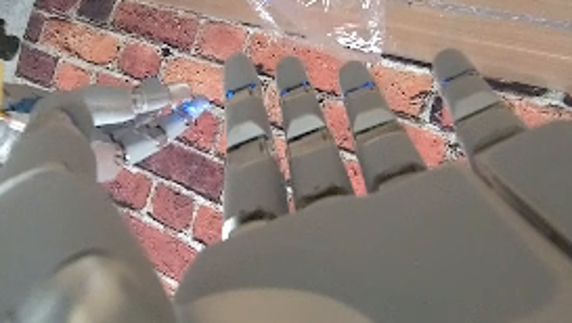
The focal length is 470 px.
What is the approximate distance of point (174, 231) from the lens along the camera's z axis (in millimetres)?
786

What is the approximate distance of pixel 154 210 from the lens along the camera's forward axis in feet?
2.627

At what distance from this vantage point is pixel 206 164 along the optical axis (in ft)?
2.513

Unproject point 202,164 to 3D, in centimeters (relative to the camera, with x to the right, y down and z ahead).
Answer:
(-14.0, 0.2, 76.9)

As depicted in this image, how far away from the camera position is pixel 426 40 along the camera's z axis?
53.1cm

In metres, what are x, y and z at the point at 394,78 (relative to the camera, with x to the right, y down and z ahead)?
(0.153, -0.111, 0.664)

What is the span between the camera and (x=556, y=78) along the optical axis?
534 millimetres

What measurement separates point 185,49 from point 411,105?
38.7cm

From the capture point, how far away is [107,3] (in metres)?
0.847

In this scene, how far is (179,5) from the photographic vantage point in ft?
2.454

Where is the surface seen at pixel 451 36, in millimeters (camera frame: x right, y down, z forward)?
(169, -120, 481)

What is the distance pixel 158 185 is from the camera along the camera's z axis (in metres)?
0.798

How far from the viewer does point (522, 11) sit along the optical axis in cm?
35.4
